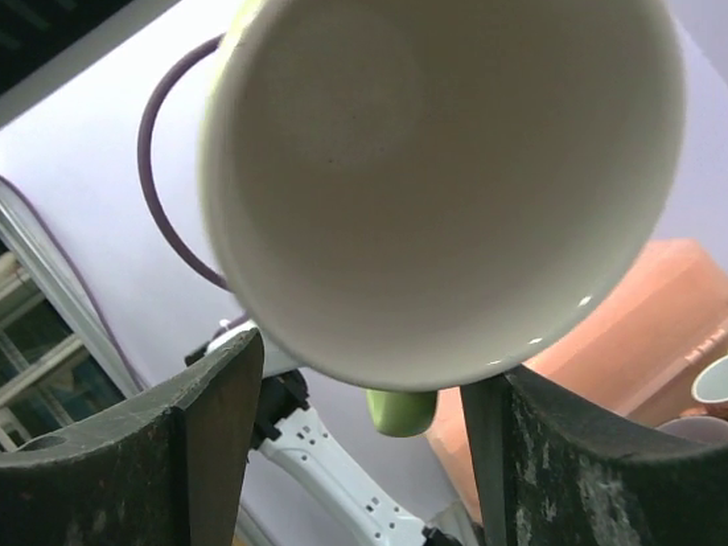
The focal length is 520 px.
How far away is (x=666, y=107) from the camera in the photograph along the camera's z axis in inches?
3.21

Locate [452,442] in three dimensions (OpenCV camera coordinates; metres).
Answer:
(0.101, 0.192, 0.584)

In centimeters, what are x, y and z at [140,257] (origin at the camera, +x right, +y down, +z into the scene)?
(-34.2, -2.4, 80.0)

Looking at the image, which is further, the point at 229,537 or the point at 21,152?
the point at 21,152

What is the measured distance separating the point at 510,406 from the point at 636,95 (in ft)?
0.190

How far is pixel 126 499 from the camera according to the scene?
70 millimetres

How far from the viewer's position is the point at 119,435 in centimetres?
7.7

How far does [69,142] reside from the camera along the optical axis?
787mm

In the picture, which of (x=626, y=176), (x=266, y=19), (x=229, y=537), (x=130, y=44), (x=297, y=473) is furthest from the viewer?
(x=130, y=44)

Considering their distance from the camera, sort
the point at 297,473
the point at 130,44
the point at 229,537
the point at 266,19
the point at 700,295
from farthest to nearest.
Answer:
the point at 130,44 → the point at 700,295 → the point at 297,473 → the point at 229,537 → the point at 266,19

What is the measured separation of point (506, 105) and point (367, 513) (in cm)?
51.5

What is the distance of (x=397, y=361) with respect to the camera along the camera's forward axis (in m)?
0.096

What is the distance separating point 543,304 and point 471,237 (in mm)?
25

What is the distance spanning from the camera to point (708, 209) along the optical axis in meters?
0.822

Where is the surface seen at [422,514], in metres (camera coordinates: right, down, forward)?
(0.097, 0.402, 0.856)

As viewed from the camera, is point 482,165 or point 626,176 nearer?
point 626,176

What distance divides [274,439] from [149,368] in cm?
36.2

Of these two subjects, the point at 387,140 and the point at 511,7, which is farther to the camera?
the point at 387,140

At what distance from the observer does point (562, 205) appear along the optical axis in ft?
0.341

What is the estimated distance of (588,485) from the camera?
53mm

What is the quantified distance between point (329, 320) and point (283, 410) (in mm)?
490

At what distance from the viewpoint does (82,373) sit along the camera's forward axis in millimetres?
2754

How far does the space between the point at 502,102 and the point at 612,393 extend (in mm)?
557
